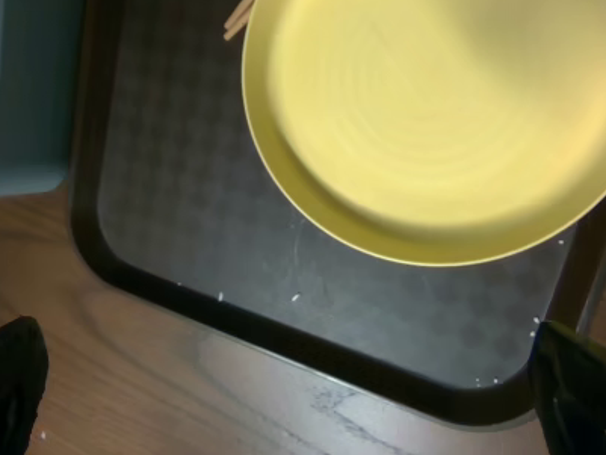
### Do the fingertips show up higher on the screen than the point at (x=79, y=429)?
yep

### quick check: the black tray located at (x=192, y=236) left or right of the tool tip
left

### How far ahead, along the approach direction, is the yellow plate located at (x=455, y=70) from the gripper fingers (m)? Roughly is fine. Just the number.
0.17

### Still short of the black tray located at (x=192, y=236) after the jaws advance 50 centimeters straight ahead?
nope

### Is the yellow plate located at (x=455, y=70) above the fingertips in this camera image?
yep

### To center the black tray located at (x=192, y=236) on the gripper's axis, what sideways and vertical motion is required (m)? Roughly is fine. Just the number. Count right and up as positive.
[-0.06, -0.08]

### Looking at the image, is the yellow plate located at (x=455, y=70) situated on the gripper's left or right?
right

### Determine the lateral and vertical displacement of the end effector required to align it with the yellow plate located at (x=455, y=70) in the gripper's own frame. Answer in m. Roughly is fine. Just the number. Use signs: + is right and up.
[0.08, 0.02]

